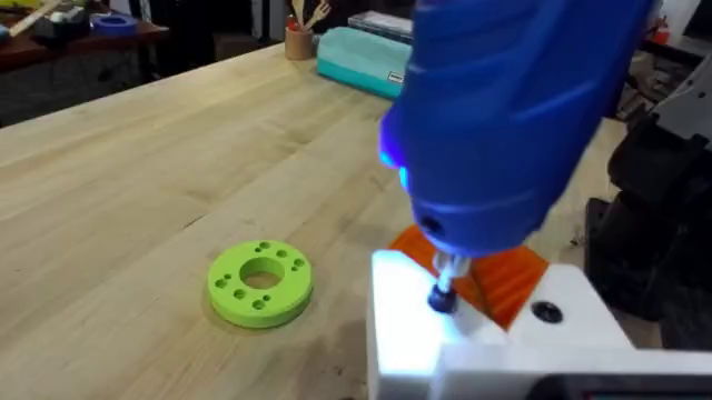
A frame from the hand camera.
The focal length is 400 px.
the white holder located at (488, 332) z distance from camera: 9.3 cm
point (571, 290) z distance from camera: 10.1 cm
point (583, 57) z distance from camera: 7.3 cm
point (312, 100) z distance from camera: 68.7 cm
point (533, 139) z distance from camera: 7.9 cm
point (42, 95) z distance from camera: 225.7 cm
